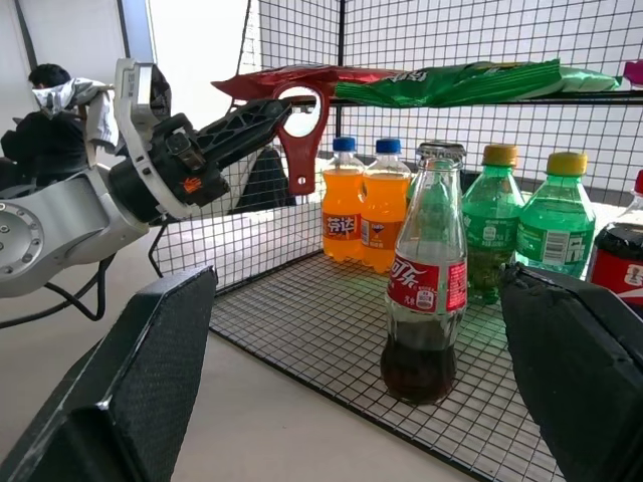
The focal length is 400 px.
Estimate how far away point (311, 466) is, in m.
0.241
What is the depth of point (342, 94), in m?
0.277
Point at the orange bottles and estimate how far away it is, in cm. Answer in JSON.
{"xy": [356, 214], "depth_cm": 49.9}
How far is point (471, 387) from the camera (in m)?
0.304
